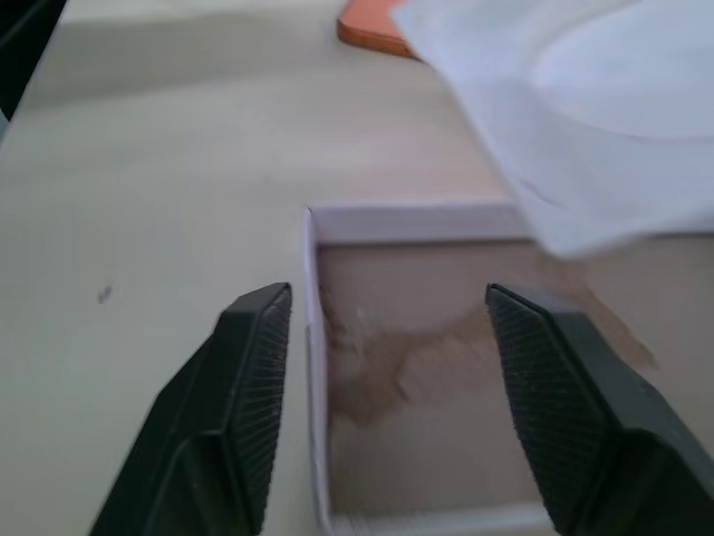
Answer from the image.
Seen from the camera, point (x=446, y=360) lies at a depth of 0.136 meters.
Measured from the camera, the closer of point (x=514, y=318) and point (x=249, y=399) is point (x=249, y=399).
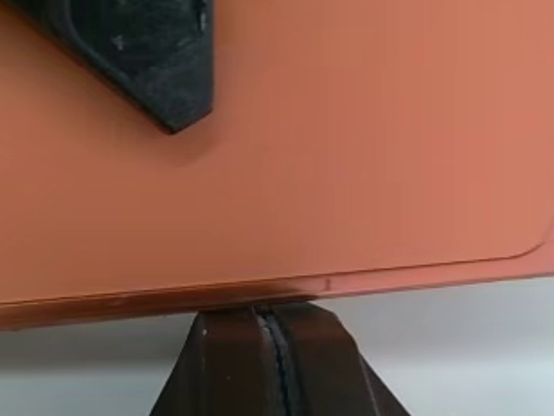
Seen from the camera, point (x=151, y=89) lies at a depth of 0.076 meters.
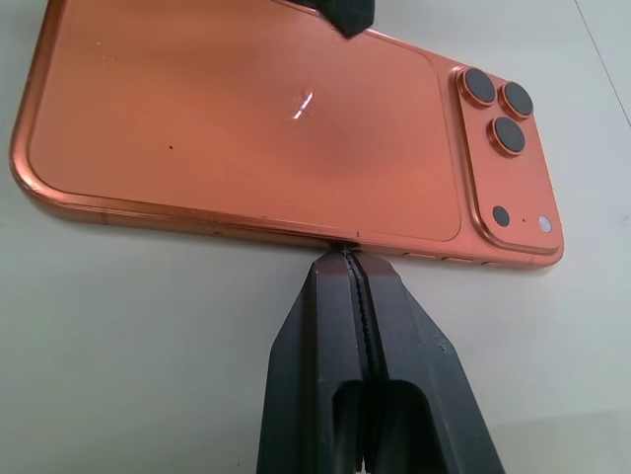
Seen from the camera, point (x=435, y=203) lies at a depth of 0.110 meters.
